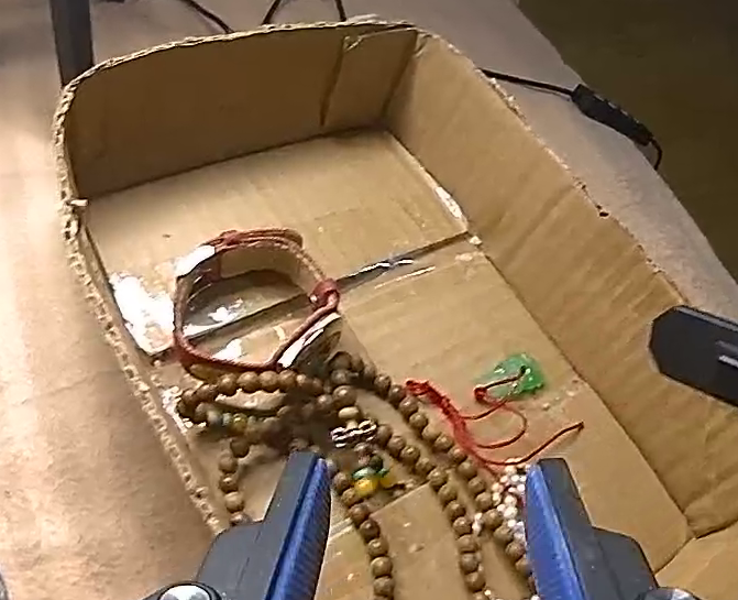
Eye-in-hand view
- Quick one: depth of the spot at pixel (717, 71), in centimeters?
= 130.9
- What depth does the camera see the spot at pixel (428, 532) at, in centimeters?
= 21.8
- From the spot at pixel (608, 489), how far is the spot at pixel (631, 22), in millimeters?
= 1342
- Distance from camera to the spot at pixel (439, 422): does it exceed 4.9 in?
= Yep.
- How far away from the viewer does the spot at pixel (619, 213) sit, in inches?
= 13.8
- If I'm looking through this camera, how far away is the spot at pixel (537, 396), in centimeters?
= 26.3
